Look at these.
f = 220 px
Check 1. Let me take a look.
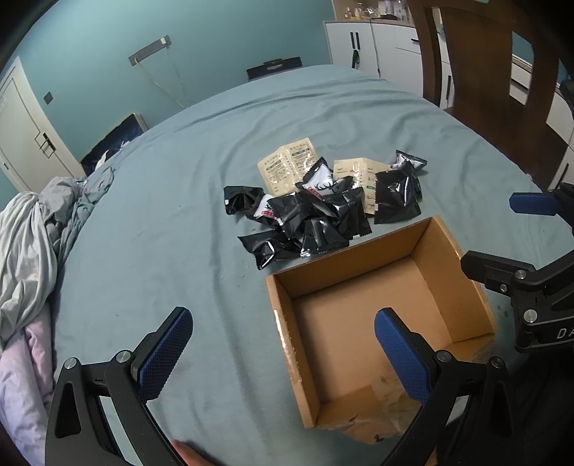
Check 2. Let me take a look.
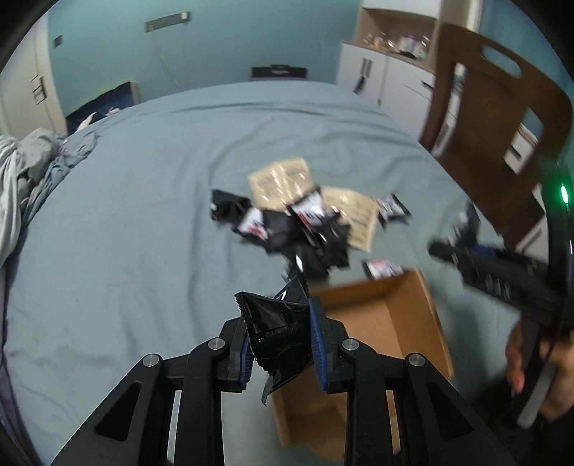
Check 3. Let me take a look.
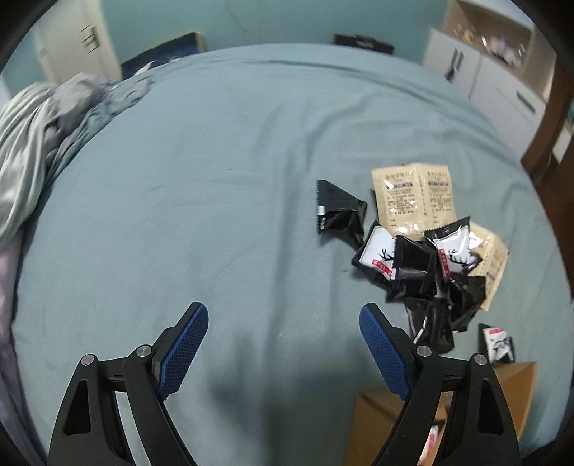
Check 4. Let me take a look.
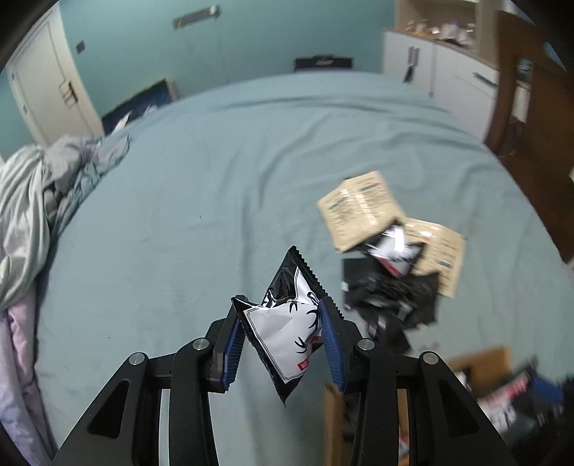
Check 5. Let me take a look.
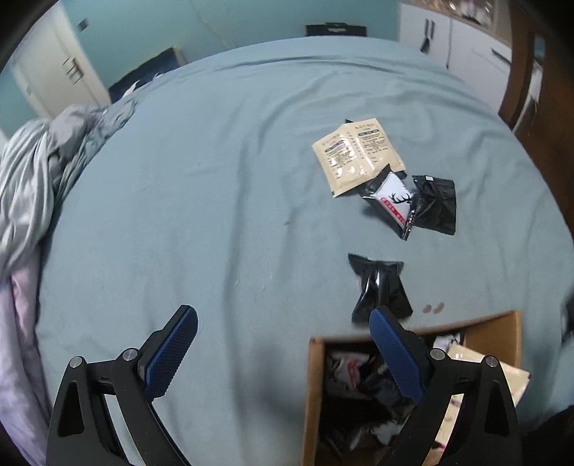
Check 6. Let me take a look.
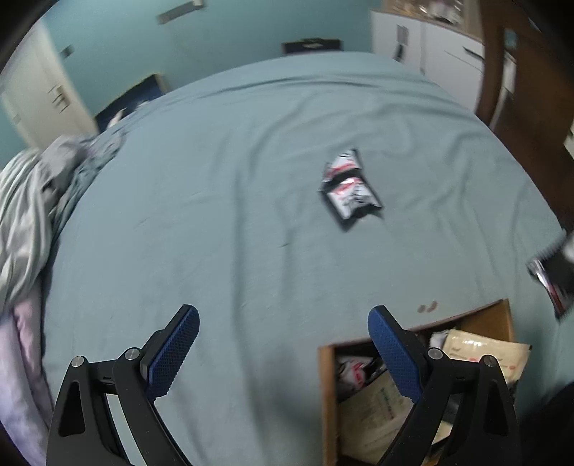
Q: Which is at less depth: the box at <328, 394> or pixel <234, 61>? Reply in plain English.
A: Depth-wise, of the box at <328, 394> and pixel <234, 61>, the nearer is the box at <328, 394>.
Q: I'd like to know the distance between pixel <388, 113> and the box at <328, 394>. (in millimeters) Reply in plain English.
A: The distance from pixel <388, 113> to the box at <328, 394> is 465 millimetres.
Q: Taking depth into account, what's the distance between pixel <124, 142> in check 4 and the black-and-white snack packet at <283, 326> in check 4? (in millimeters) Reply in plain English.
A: Measured point to point, pixel <124, 142> in check 4 and the black-and-white snack packet at <283, 326> in check 4 are 747 millimetres apart.
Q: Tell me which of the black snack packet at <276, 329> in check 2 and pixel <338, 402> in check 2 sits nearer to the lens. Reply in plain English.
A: Looking at the black snack packet at <276, 329> in check 2 and pixel <338, 402> in check 2, the camera sits closer to the black snack packet at <276, 329> in check 2.
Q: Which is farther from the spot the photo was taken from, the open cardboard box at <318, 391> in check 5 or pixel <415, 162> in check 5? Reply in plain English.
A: Between the open cardboard box at <318, 391> in check 5 and pixel <415, 162> in check 5, the more distant from the lens is pixel <415, 162> in check 5.
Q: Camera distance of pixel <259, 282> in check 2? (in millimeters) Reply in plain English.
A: Relative to the camera, pixel <259, 282> in check 2 sits at a depth of 265 millimetres.
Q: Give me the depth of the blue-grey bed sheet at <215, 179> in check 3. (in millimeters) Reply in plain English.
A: From the lens, the blue-grey bed sheet at <215, 179> in check 3 is about 232 millimetres away.
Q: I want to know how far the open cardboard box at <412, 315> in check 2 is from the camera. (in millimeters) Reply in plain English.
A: The range from the camera to the open cardboard box at <412, 315> in check 2 is 213 millimetres.
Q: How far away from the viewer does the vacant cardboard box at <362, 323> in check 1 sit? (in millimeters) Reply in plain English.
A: The depth of the vacant cardboard box at <362, 323> in check 1 is 212 millimetres.
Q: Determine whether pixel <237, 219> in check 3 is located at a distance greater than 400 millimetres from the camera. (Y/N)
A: N
